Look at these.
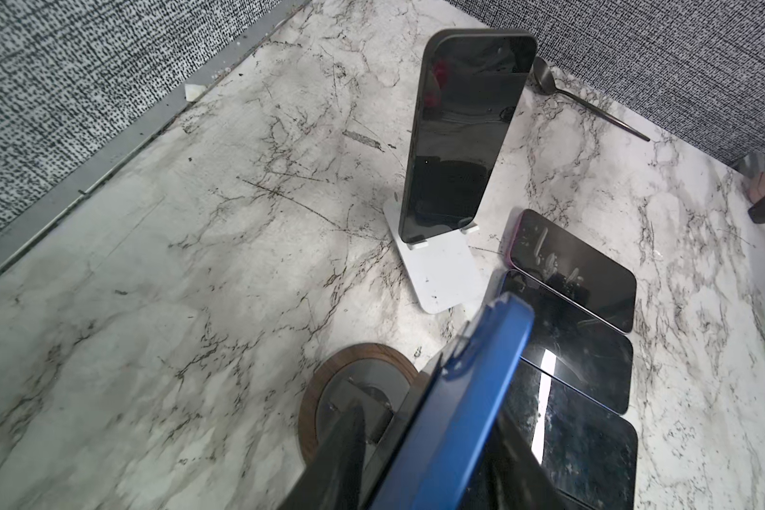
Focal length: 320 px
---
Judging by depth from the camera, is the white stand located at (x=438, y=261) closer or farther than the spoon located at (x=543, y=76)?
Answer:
closer
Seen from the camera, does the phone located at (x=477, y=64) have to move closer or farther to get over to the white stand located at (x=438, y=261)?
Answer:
farther
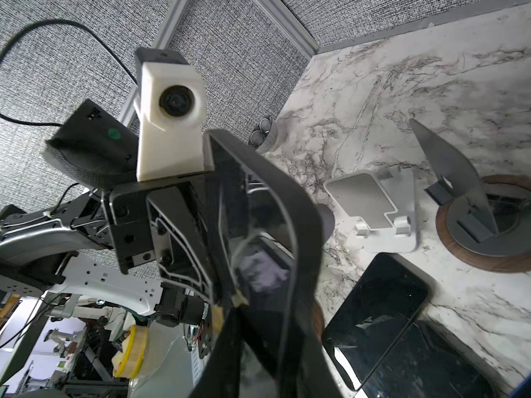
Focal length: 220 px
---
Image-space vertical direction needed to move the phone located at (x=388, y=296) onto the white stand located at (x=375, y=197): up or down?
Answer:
up
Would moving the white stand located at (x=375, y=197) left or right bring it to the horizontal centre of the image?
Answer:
left
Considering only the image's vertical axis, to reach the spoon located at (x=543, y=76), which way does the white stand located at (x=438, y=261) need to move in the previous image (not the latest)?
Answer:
up
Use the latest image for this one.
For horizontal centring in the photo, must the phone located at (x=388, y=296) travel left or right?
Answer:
left
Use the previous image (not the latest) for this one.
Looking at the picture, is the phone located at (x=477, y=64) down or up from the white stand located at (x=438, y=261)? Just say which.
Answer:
up
